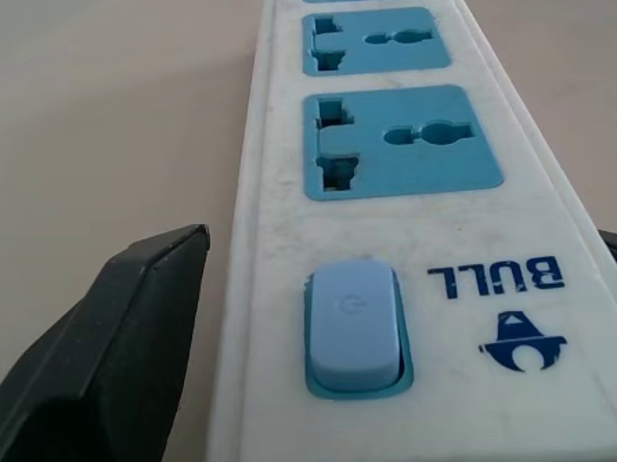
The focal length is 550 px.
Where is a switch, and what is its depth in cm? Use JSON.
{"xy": [353, 345], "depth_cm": 6.6}
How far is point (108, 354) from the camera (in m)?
0.064
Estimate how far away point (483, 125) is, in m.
0.101
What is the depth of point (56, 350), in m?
0.064
